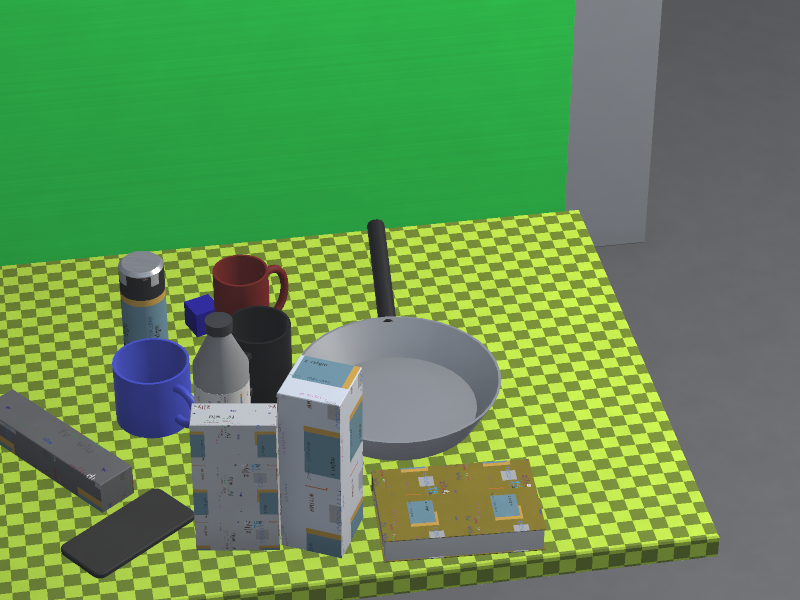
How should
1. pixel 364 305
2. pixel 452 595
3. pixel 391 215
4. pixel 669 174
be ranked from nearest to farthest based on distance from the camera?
1. pixel 364 305
2. pixel 391 215
3. pixel 452 595
4. pixel 669 174

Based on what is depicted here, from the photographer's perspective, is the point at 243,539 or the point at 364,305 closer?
the point at 243,539

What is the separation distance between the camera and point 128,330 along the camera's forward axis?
9.561ft

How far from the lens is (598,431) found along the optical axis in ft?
9.32

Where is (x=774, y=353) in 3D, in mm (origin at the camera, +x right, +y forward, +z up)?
(629, 4153, -90)

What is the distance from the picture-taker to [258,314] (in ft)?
9.48

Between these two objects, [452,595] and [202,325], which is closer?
[202,325]

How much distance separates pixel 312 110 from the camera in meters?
3.19

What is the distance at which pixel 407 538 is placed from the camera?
2644 millimetres

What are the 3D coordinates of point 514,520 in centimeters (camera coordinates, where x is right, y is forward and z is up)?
(12.3, 266.9, -23.8)

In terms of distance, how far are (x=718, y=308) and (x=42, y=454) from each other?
178.1 cm

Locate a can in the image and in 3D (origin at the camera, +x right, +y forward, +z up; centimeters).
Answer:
(143, 296), at (-29.8, 287.7, 0.4)

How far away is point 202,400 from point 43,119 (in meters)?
0.58

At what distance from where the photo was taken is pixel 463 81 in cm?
320.0

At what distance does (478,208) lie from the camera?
3.32 meters

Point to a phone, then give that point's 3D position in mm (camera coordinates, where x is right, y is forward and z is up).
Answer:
[127,533], at (-295, 2682, -253)

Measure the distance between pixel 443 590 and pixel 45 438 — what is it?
3.467 feet

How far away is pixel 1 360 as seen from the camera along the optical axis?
294.7 centimetres

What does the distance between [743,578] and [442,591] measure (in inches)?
17.77
